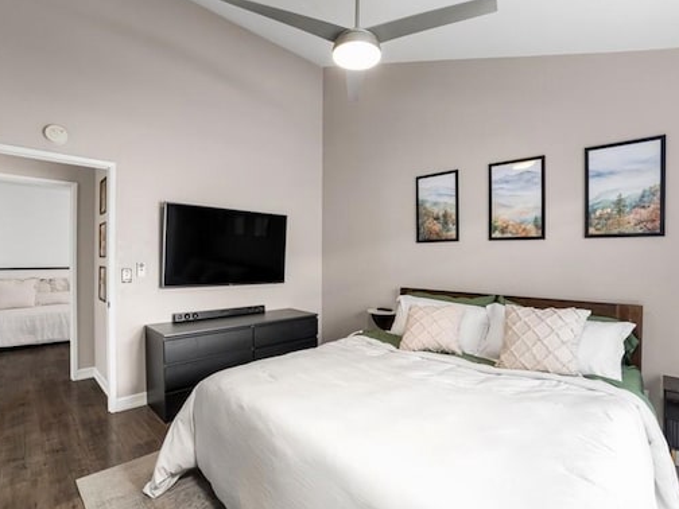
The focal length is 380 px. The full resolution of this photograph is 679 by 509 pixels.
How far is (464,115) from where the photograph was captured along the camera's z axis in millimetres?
3553

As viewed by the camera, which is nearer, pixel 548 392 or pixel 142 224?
pixel 548 392

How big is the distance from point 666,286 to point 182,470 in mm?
3340

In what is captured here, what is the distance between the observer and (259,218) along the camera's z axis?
419 cm

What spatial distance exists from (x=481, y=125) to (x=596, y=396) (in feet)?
8.08

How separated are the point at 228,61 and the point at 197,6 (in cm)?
54

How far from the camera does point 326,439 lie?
1449 mm

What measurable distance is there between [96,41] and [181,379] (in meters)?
2.91

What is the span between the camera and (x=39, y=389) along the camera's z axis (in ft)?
12.6

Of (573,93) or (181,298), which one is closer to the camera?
(573,93)

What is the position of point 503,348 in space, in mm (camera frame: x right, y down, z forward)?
(1117, 638, 2523)

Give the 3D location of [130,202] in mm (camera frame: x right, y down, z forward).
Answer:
(-1847, -457, 3369)

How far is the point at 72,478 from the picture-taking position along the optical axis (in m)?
2.30

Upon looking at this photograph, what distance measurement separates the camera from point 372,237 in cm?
432

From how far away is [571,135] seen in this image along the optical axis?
115 inches

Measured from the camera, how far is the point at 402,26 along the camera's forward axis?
2156 mm

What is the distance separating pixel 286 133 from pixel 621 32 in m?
3.28

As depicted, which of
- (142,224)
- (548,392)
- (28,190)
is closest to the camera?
(548,392)

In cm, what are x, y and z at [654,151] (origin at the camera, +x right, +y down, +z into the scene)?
(219, -72, 257)

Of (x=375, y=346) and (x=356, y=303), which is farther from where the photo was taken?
(x=356, y=303)

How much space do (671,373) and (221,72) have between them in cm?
468

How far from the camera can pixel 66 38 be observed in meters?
3.05

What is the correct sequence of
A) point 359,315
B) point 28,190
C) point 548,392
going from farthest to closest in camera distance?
point 28,190 > point 359,315 > point 548,392
